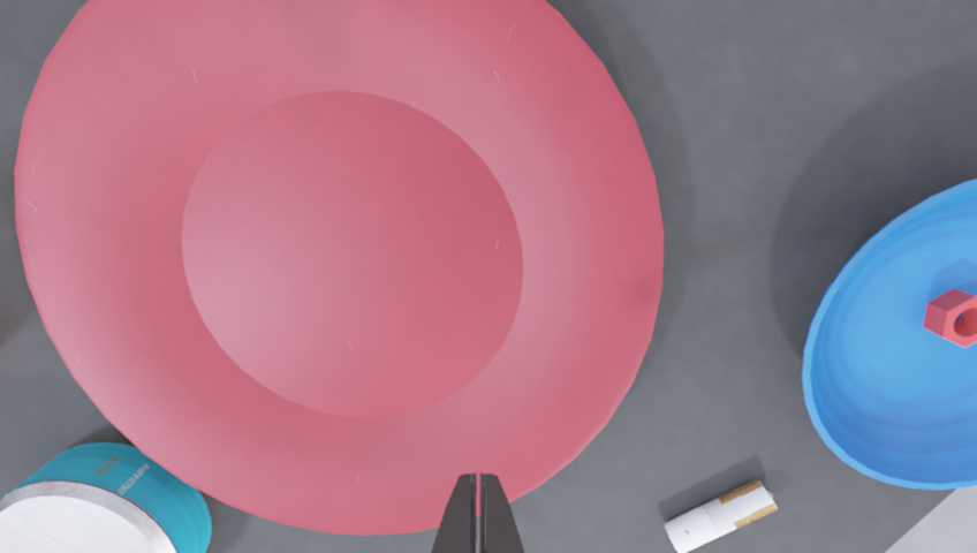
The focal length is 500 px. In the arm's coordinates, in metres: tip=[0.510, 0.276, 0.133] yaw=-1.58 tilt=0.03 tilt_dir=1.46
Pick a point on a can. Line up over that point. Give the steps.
Can: pixel (104, 506)
Spot straight below the gripper: (484, 348)
Offset right in the image ~ -0.157 m
Offset up in the image ~ -0.061 m
Image right, in the arm's axes = (cos(yaw), sin(yaw)) = (cos(-1.58), sin(-1.58)) = (-0.009, -1.000)
Image up, in the arm's axes = (-sin(yaw), cos(yaw)) = (1.000, -0.009)
Move = offset right * image right + offset up * image up = -0.157 * (-0.009, -1.000) + (-0.061) * (1.000, -0.009) = (-0.060, 0.158) m
New position = tip + move = (0.510, 0.276) + (-0.060, 0.158) = (0.450, 0.434) m
Length of the move = sqrt((-0.060)**2 + 0.158**2) = 0.169 m
Lined up already (within 0.02 m)? 0.169 >= 0.02, so no
